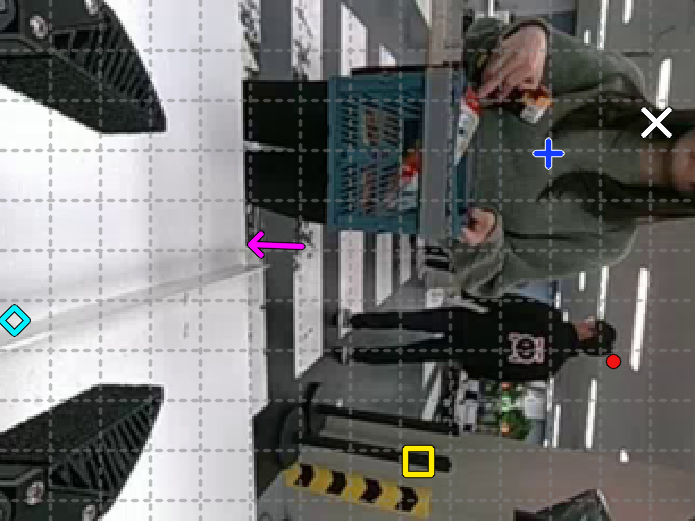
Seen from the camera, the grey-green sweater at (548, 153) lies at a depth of 0.9 meters.
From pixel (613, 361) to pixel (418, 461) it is 5.7 meters.
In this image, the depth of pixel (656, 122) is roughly 0.9 meters.
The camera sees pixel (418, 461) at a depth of 2.3 meters.
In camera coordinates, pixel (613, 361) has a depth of 6.8 meters.
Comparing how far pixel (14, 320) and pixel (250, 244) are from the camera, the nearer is pixel (14, 320).
